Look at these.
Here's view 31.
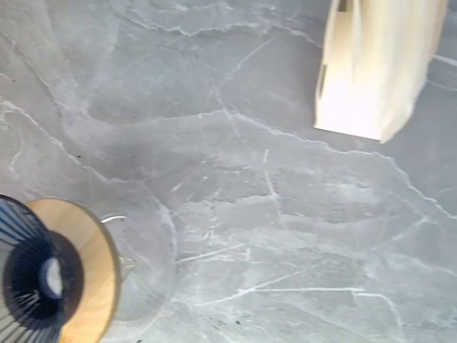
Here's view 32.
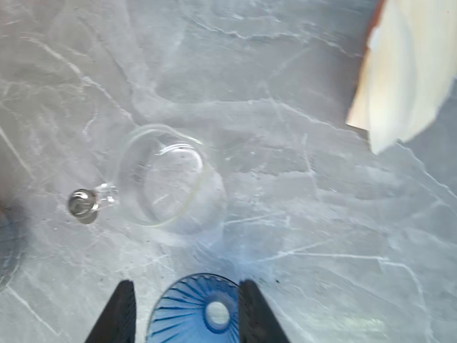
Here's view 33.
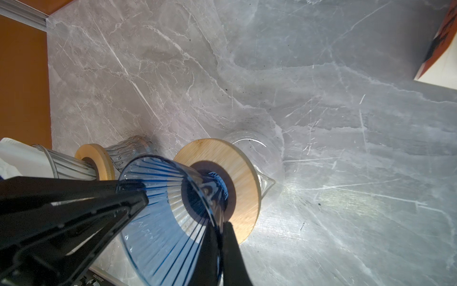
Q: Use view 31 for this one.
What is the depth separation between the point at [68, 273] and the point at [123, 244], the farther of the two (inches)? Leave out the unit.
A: 4.9
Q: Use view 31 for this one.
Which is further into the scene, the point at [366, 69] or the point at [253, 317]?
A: point at [253, 317]
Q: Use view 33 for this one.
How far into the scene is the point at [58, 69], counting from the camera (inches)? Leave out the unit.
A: 19.8
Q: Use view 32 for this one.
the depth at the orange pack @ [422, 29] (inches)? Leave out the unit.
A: 9.2
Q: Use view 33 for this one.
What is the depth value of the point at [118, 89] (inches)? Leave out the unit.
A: 15.3
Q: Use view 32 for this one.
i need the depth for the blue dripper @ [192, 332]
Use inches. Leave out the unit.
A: 11.6
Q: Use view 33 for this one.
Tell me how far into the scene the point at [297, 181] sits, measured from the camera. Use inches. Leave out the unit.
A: 9.2
